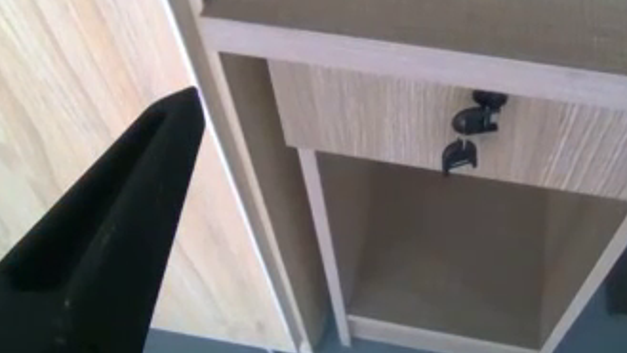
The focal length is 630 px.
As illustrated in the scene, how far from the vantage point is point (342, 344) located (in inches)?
34.80

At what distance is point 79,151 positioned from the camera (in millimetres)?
486

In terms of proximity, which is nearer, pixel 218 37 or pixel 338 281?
pixel 218 37

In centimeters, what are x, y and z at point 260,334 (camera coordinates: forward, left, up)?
(78.6, 6.1, -19.2)

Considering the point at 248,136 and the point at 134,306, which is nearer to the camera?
the point at 134,306

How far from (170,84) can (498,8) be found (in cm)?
19.9

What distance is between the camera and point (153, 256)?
108mm

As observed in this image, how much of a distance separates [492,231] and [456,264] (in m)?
0.07

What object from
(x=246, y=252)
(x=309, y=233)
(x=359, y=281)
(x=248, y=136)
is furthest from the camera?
(x=359, y=281)

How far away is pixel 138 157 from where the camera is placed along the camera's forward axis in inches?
4.34

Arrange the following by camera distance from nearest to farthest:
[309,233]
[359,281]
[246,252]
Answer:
[246,252] < [309,233] < [359,281]

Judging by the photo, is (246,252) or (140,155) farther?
(246,252)

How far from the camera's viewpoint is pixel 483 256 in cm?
81.3

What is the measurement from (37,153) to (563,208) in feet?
1.79

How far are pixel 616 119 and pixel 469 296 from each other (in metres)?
0.49

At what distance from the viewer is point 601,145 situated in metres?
0.36

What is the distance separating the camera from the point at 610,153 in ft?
1.18

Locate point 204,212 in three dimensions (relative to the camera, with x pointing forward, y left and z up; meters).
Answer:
(0.537, 0.088, -0.030)

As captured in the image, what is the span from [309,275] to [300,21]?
436 mm

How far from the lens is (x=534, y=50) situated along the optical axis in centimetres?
31.1

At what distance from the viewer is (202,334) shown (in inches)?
33.40

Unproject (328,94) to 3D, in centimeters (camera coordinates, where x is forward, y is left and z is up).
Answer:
(38.7, -1.1, 5.0)

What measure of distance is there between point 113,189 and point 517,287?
0.76 meters
